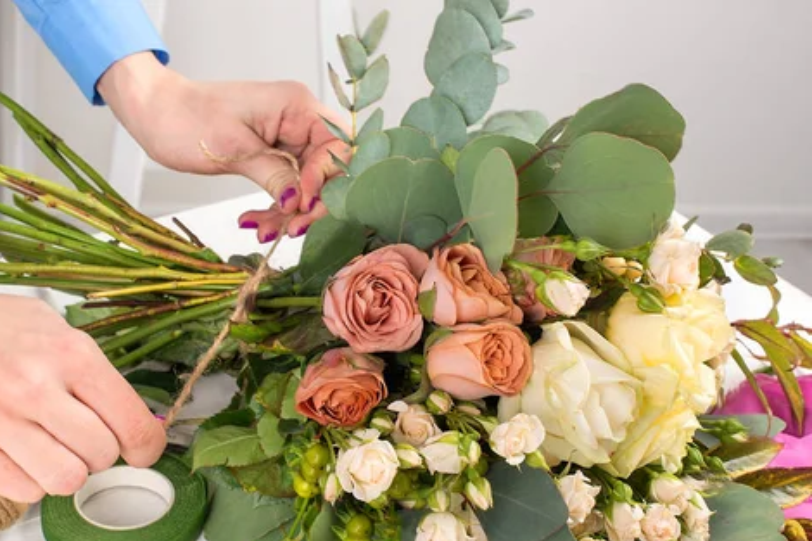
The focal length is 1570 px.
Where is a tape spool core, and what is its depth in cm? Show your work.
Position in the image: (125, 498)
Endpoints: (75, 503), (173, 493)
Size in the image = √((173 - 75)² + (503 - 493)²) = 99 px
Physical size ≈ 5.6 cm
Depth = focal length · physical size / size in the image = 1570 · 5.6 / 99 = 88.8 cm
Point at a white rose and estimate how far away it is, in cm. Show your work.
Position in the image: (577, 394)
Endpoints: (565, 322), (588, 465)
Size in the image = √((588 - 565)² + (465 - 322)²) = 145 px
Physical size ≈ 6.8 cm
Depth = focal length · physical size / size in the image = 1570 · 6.8 / 145 = 73.6 cm
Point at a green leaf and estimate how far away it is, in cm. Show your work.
Position in the image: (631, 120)
Endpoints: (574, 116), (685, 123)
Size in the image = √((685 - 574)² + (123 - 116)²) = 111 px
Physical size ≈ 5.3 cm
Depth = focal length · physical size / size in the image = 1570 · 5.3 / 111 = 75.0 cm
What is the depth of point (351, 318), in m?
0.745
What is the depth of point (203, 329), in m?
0.926
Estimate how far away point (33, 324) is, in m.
0.774
